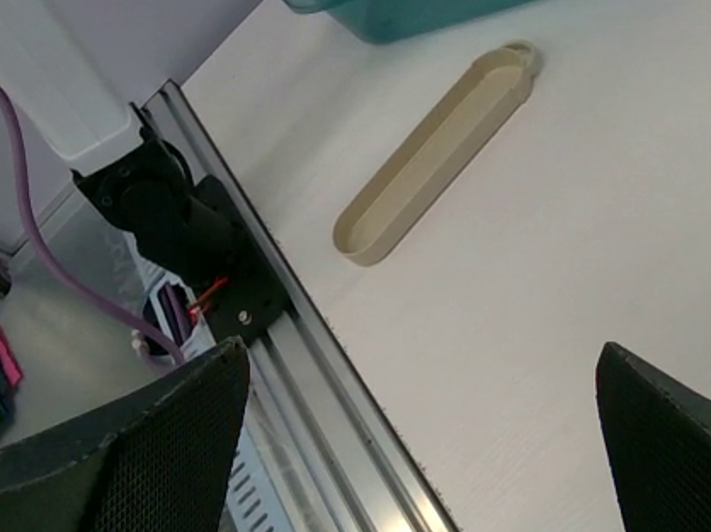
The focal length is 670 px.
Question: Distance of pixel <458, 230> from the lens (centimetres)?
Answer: 45.9 centimetres

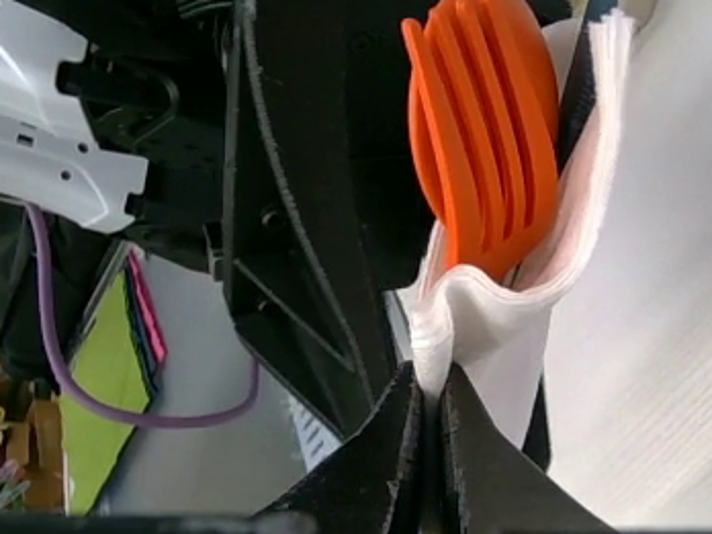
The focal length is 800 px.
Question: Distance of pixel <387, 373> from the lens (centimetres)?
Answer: 18.3 centimetres

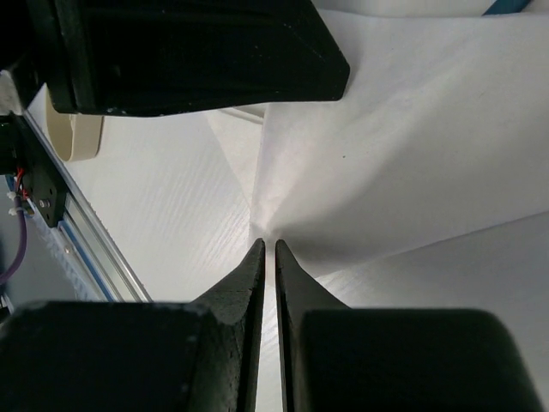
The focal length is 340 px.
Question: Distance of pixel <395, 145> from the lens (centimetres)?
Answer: 12.0 centimetres

